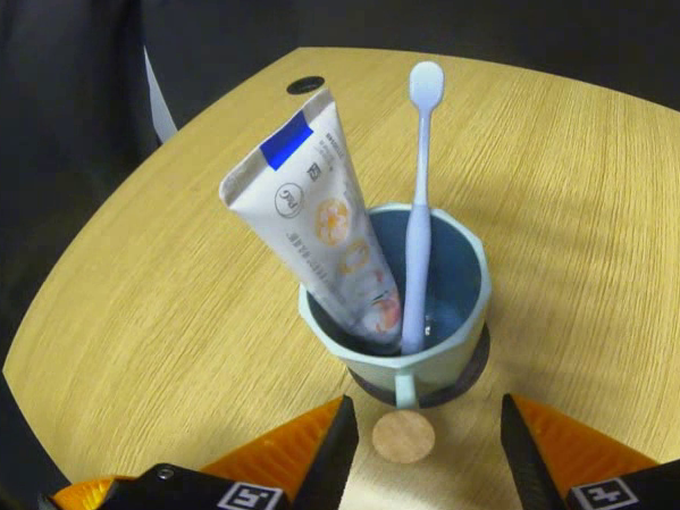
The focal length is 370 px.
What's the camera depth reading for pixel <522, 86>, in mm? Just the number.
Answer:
348
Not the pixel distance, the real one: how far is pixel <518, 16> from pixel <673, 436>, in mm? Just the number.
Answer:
515
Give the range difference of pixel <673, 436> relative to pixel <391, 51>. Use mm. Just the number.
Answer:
-330
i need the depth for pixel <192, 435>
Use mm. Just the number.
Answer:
220
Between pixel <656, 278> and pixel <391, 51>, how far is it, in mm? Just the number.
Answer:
481
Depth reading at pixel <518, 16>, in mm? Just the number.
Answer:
314
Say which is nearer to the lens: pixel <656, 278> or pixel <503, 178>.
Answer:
pixel <656, 278>
